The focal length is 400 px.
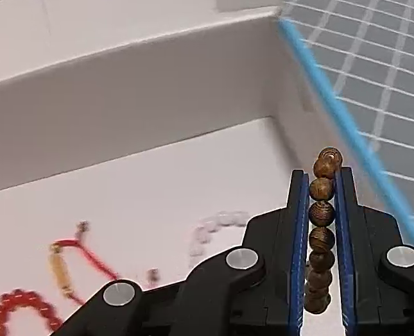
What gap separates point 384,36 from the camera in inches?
16.70

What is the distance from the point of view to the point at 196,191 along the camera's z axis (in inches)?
12.91

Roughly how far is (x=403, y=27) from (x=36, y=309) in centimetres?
51.1

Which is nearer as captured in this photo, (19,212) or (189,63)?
(189,63)

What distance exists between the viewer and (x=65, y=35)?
0.444 meters

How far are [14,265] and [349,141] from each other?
285mm

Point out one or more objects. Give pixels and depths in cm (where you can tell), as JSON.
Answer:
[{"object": "white bead bracelet", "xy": [214, 228]}, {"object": "red bead bracelet", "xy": [15, 317]}, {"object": "open white box", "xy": [98, 86], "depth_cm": 27.4}, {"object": "brown wooden bead bracelet", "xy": [321, 234]}]

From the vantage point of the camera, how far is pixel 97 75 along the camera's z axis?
10.45 inches

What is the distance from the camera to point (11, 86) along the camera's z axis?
25.1cm

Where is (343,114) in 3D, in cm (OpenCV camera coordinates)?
(7.8, -3.0, 21.6)

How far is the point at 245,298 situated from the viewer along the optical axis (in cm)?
7.5

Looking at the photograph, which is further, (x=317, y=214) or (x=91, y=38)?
(x=91, y=38)

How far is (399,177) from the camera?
1.031 feet

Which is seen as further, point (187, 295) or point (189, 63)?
point (189, 63)

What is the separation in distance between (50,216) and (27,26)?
0.806ft

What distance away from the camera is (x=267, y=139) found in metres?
0.347

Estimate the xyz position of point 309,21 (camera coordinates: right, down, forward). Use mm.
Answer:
(122, -178, 446)

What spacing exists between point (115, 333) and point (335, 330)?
24.0cm
